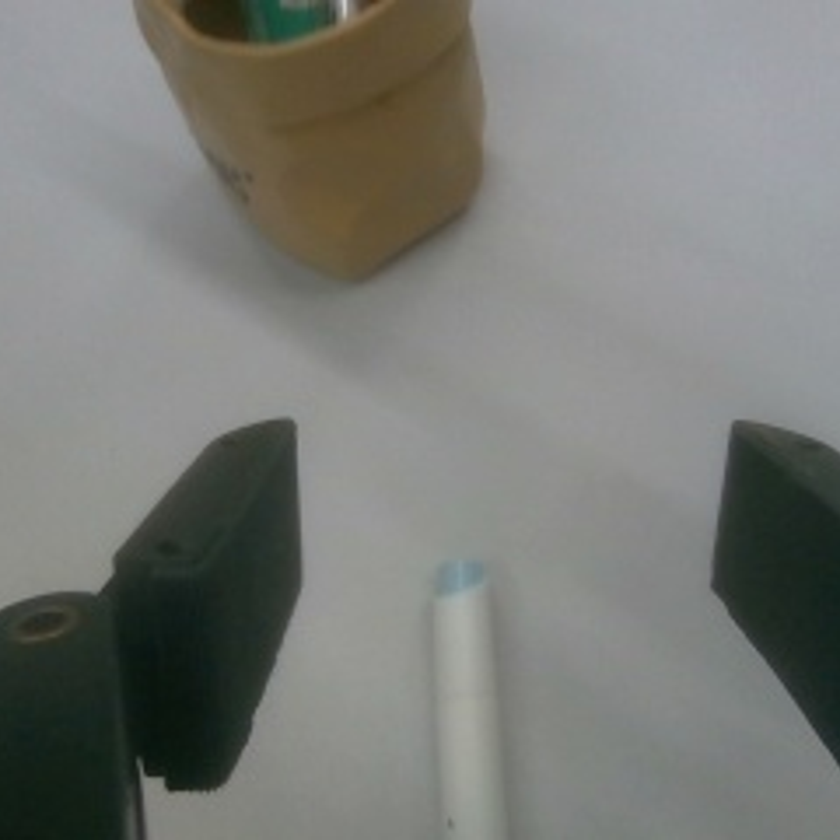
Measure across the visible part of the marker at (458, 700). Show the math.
Real span ≈ 1.2 cm
Opposite edges: (435, 702), (494, 699)
Span in the image = √((494 - 435)² + (702 - 699)²) = 59 px
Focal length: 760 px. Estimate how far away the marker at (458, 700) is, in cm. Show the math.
Distance from the camera = focal length × real span / span in the image = 760 × 1.2 / 59 = 15.5 cm
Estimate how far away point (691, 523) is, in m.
0.174
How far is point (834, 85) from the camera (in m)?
0.223
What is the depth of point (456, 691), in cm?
15.3
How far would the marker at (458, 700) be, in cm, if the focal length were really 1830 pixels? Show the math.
Distance from the camera = focal length × real span / span in the image = 1830 × 1.2 / 59 = 37.2 cm
